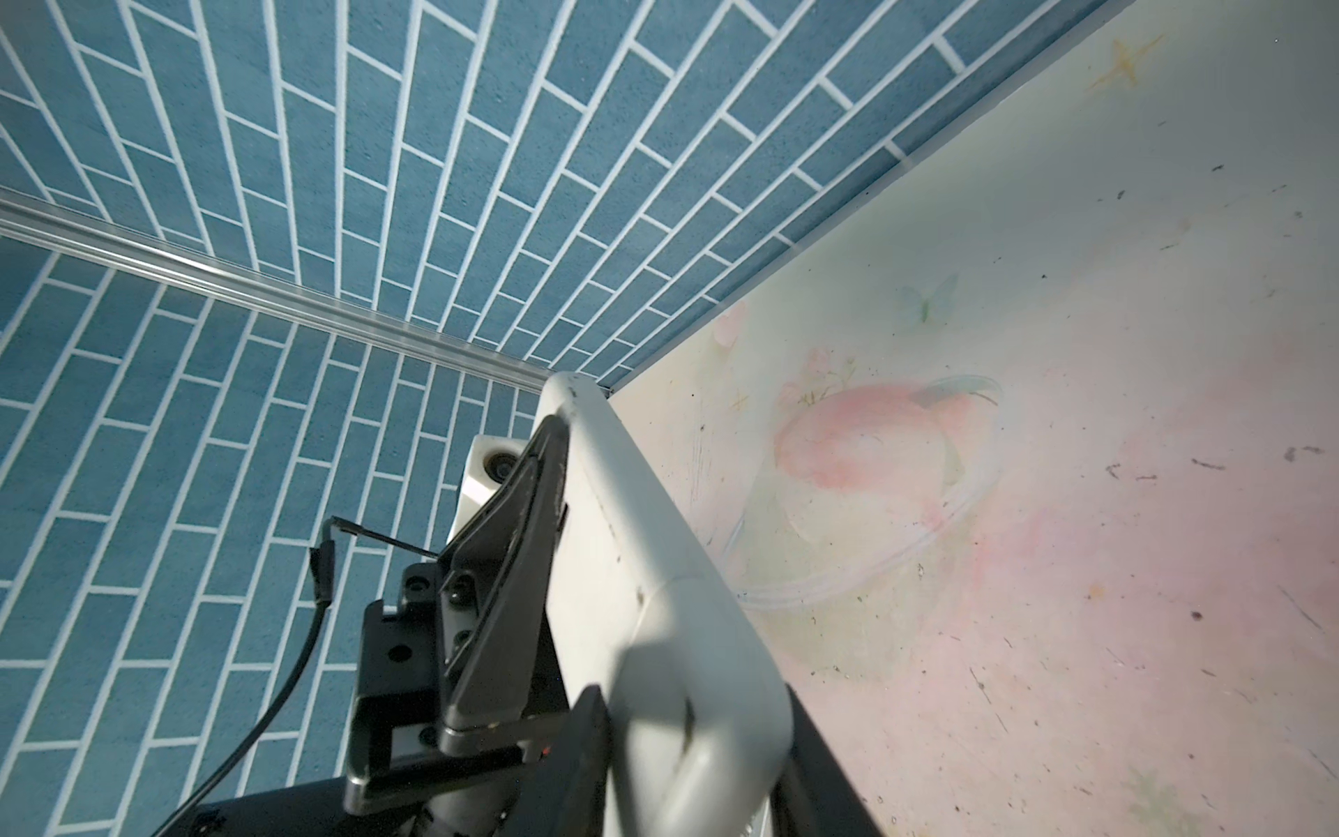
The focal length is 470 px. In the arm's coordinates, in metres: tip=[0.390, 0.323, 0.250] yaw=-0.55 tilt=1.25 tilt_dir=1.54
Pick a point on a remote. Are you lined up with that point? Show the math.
Remote: at (637, 579)
Where the gripper would land, going straight down: (676, 708)
Error right in the image: about 0.007 m, ignoring height (the point only appears left of the landing spot because of the viewpoint)
Error up in the image: about 0.022 m
Image right, in the arm's axes = (cos(yaw), sin(yaw)) = (cos(-0.55), sin(-0.55)) = (0.853, -0.523)
Image up, in the arm's axes = (-sin(yaw), cos(yaw)) = (0.523, 0.853)
Move = error right * image right + error up * image up = 0.007 * (0.853, -0.523) + 0.022 * (0.523, 0.853) = (0.017, 0.015) m
Goal = tip + move = (0.390, 0.323) + (0.017, 0.015) = (0.407, 0.338) m
Length of the move = sqrt(0.017^2 + 0.015^2) = 0.023 m
Lined up (within 0.02 m)? 0.023 >= 0.02, so no
